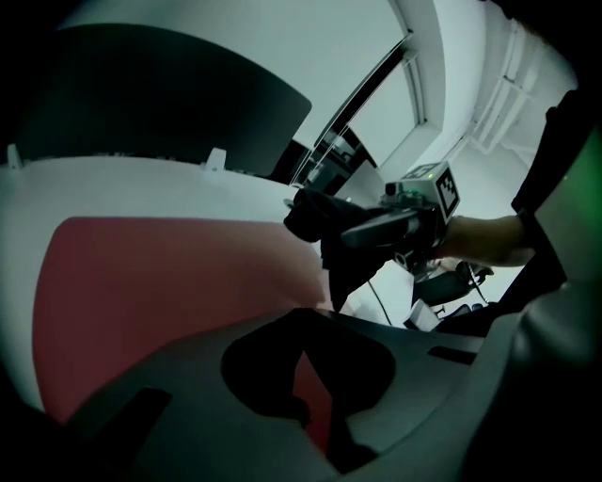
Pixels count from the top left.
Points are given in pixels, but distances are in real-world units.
Going straight from the spot at pixel (x=203, y=153) to the spot at pixel (x=193, y=155) covers 2 centimeters.
Going straight from the spot at pixel (x=402, y=136) to the spot at pixel (x=290, y=190) covers 120 centimeters.
Going straight from the spot at pixel (x=360, y=293) to the spot at pixel (x=376, y=284) covers 11 centimeters.
Of the spot at pixel (x=290, y=190) and the spot at pixel (x=371, y=313), the more remote from the camera is the spot at pixel (x=290, y=190).
From the camera's viewpoint, the farther of the spot at pixel (x=376, y=284) and the spot at pixel (x=402, y=136) is the spot at pixel (x=402, y=136).
The spot at pixel (x=193, y=155) has a depth from the camera of 24 centimeters.
Judging by eye, the spot at pixel (x=360, y=293) is 31 centimeters from the camera.
